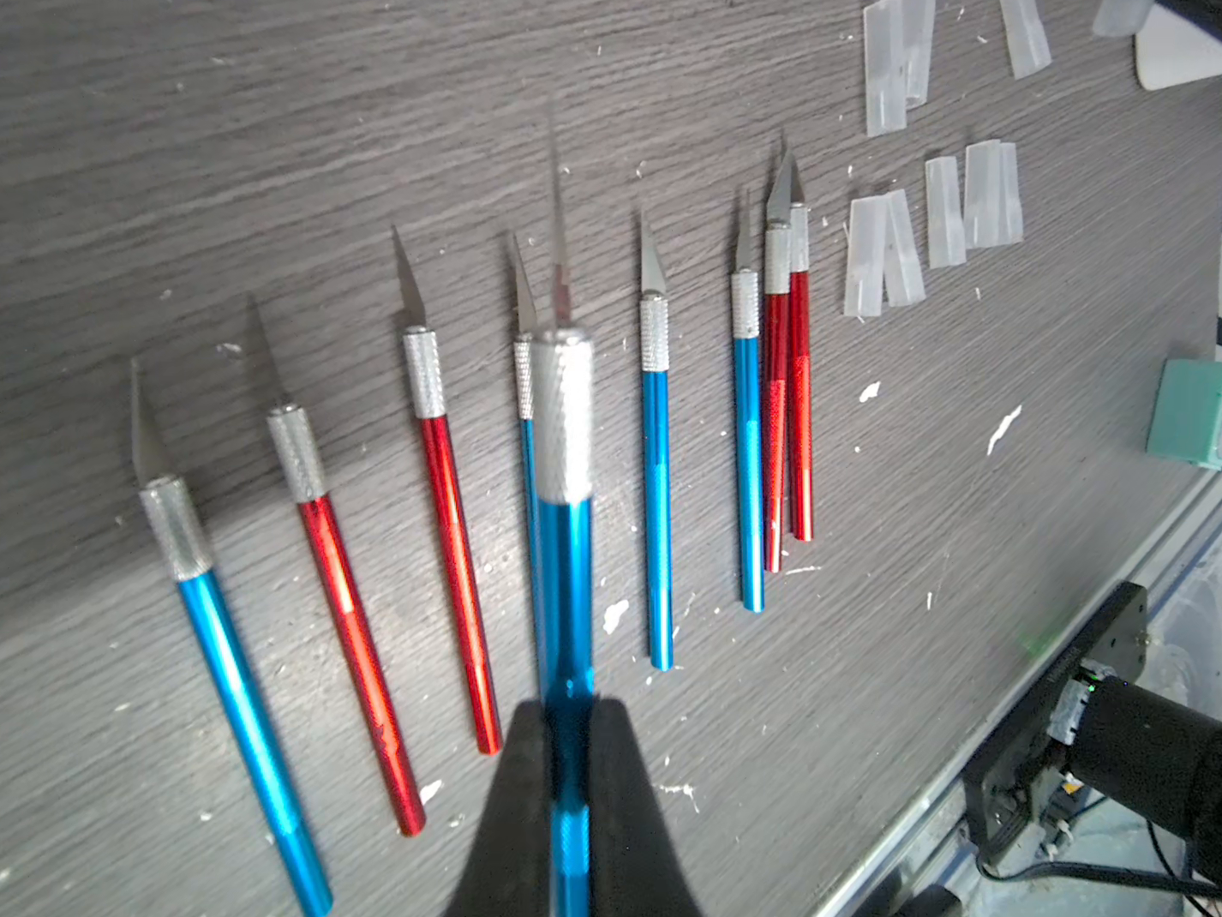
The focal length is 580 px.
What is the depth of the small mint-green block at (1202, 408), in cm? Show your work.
Physical span ≈ 6.3 cm
Opposite edges: (1191, 465), (1213, 360)
Span in the image = sqrt((1213 - 1191)^2 + (465 - 360)^2) = 107 px
Depth = focal length * physical span / span in the image = 580 * 6.3 / 107 = 34.1 cm
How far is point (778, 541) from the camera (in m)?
0.206
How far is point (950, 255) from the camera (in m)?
0.235
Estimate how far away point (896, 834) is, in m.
0.288
